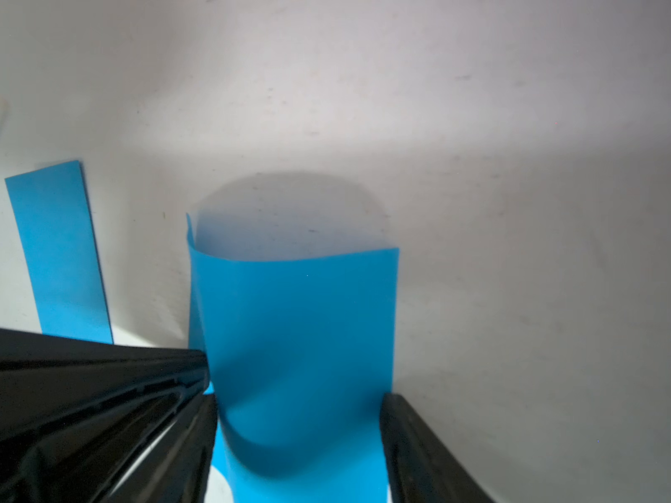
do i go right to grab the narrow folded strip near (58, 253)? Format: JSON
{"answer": false}

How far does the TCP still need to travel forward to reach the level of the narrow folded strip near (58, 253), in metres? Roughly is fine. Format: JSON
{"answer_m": 0.09}

